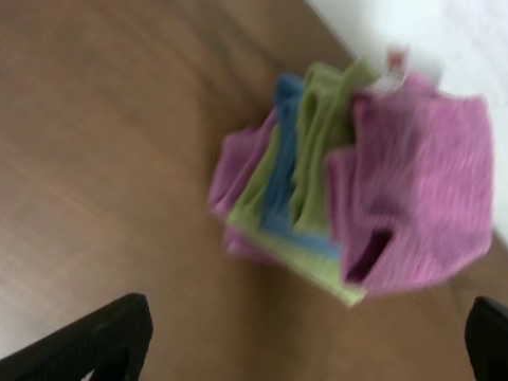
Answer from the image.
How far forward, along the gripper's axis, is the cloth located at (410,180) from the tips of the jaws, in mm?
116 millimeters

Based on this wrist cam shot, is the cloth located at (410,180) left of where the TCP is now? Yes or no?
no

